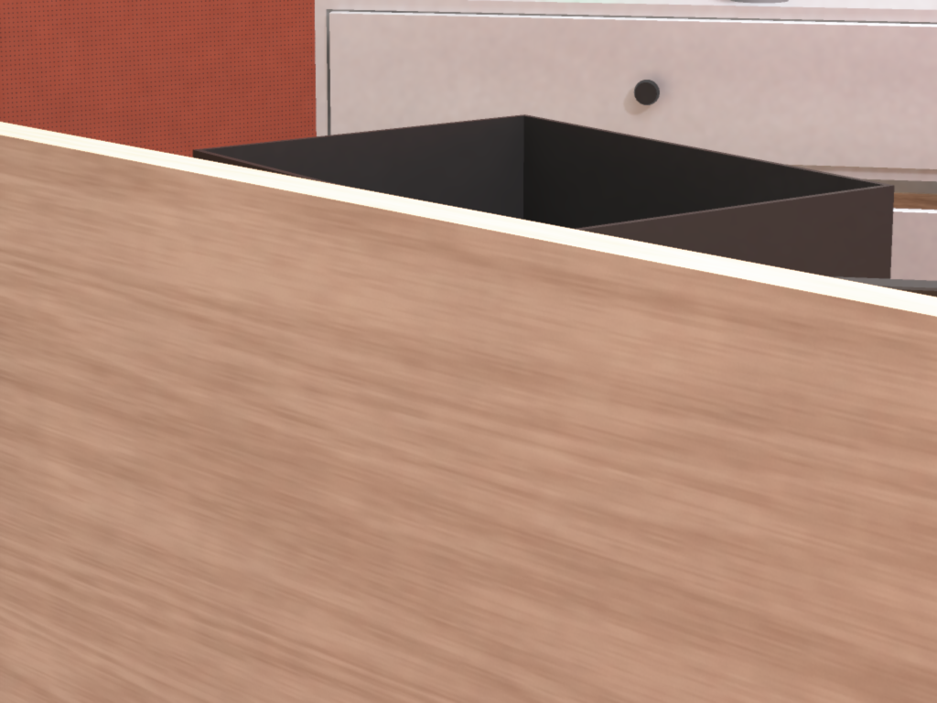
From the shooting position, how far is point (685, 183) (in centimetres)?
178.9

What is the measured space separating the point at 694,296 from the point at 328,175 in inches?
43.83

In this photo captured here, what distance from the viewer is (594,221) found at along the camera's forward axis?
188.1 cm

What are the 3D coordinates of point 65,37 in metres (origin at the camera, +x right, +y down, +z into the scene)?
(-0.703, -0.547, 4.308)

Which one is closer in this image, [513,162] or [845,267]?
[845,267]

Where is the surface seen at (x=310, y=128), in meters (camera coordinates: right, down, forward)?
(-0.295, -0.417, 4.622)

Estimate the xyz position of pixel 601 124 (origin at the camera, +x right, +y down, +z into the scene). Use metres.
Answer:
(0.144, -0.245, 2.668)

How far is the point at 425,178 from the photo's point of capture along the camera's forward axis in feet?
6.201

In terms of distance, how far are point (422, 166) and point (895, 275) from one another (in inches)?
29.99

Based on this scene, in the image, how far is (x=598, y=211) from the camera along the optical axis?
1875 mm

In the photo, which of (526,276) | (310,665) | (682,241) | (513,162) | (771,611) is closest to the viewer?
(771,611)

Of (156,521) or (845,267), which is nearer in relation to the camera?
(156,521)

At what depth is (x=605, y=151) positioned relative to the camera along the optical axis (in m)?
1.859

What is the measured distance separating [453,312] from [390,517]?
85mm

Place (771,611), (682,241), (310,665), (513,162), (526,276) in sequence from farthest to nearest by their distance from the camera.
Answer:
(513,162) → (682,241) → (310,665) → (526,276) → (771,611)

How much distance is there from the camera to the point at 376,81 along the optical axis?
2705 mm

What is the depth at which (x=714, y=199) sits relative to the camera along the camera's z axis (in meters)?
1.767

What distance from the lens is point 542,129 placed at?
191.8 cm

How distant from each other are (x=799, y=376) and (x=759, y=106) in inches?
76.48

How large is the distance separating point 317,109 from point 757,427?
204.0cm

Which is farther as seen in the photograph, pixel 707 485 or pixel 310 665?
pixel 310 665

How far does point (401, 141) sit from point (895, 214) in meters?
0.769

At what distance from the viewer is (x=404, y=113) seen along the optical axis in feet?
8.881
